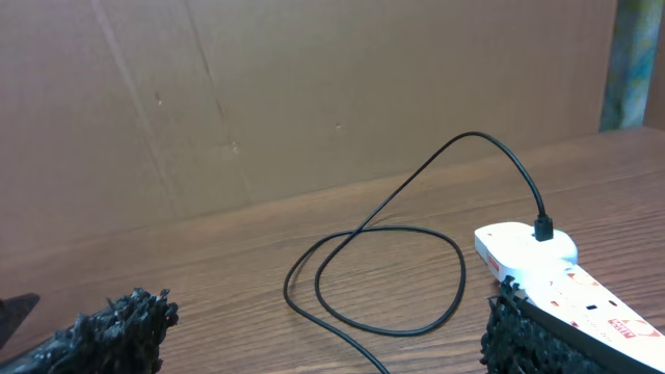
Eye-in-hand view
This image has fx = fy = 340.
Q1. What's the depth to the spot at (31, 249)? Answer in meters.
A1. 0.685 m.

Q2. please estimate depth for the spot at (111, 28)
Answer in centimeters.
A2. 53.8 cm.

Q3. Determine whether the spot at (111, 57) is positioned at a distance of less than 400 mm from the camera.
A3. Nope.

